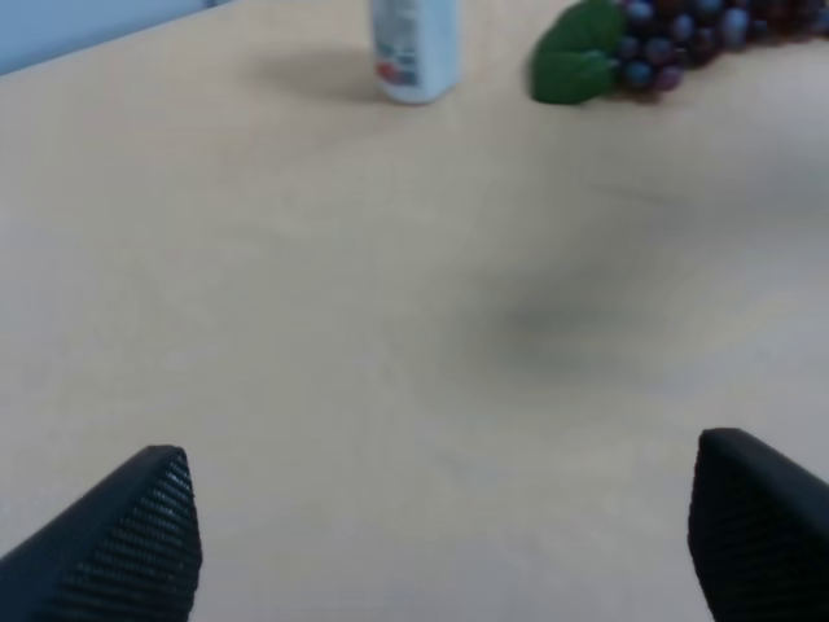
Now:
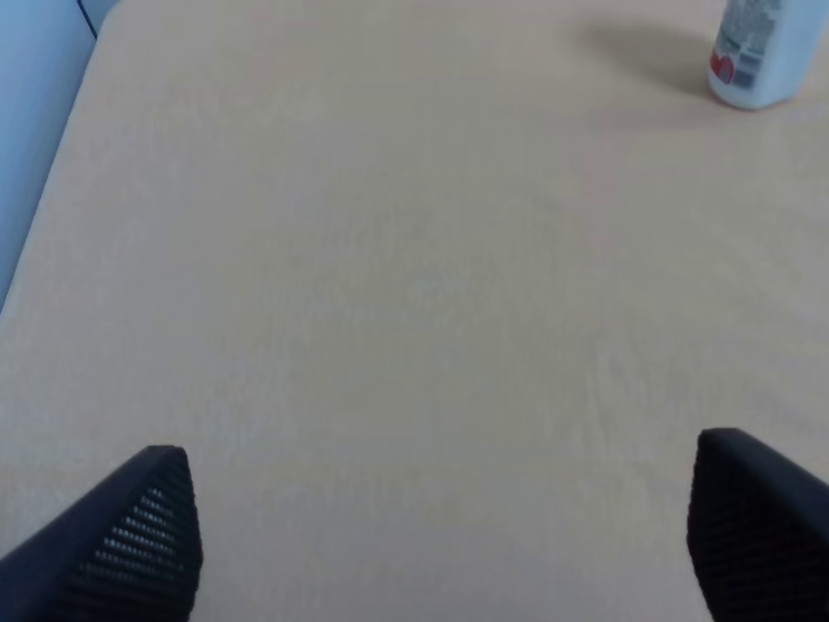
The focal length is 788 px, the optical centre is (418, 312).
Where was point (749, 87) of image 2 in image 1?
[416, 83]
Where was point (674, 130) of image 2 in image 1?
[365, 139]
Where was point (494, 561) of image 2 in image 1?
[323, 600]
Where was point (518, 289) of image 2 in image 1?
[269, 330]
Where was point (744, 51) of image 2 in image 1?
[399, 53]
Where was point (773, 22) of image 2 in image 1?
[413, 21]
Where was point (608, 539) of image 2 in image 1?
[421, 533]
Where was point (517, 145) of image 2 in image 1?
[225, 194]
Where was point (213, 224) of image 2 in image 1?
out of view
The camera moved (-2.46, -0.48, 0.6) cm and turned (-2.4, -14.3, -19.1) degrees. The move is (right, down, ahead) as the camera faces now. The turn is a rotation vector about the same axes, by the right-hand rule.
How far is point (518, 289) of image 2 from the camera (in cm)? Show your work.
Match in image 1: (269, 330)
Lens distortion: small
With the camera's turn undone = (269, 330) rotated by (2.4, 14.3, 19.1) degrees = (472, 281)
Parallax in x = 472 - 518 = -46 px
Pixels from centre = 472 - 418 = 54 px
Depth = (focal length × move right - pixels from centre × move ahead) / parallax = (788 × (-2.46) - 54 × 0.6) / (-46) = (-1938.48 - 32.4) / (-46) = -1970.88 / (-46) = 42.8 cm
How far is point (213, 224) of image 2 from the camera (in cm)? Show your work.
Match in image 1: out of view, so can't triangulate
Depth ≈ 47.8 cm
